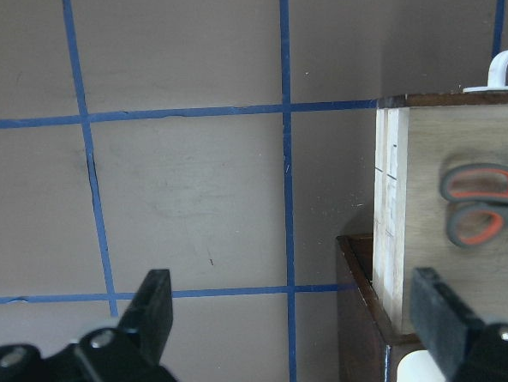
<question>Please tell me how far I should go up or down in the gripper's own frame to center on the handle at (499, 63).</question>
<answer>9.2 cm up.</answer>
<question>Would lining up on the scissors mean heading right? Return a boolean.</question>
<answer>True</answer>
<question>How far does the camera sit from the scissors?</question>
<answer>36.7 cm.</answer>
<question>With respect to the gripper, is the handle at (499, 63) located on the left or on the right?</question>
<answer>Right.</answer>
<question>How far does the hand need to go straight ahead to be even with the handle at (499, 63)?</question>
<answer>18.4 cm.</answer>
